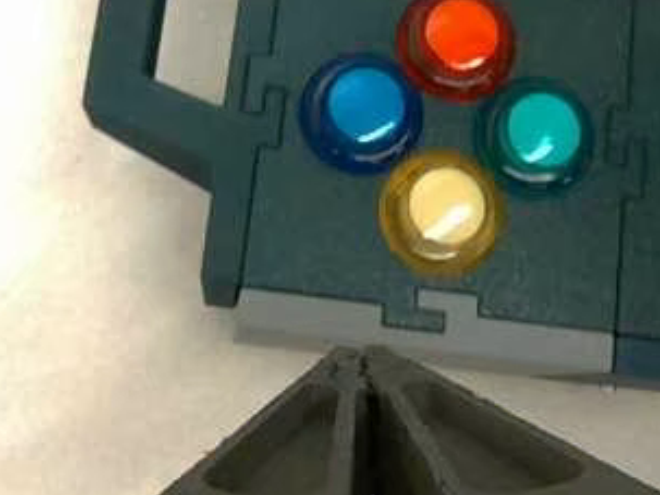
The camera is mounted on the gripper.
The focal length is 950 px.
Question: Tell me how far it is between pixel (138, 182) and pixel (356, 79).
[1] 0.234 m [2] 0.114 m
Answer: [2] 0.114 m

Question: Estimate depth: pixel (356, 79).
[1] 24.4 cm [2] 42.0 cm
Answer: [1] 24.4 cm

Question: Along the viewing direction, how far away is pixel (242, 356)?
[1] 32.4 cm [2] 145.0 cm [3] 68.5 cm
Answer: [1] 32.4 cm

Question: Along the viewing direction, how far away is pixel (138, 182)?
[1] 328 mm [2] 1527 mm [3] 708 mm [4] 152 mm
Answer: [1] 328 mm

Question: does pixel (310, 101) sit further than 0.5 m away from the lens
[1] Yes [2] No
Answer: [2] No

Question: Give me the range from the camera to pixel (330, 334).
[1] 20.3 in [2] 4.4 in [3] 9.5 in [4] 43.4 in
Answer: [3] 9.5 in

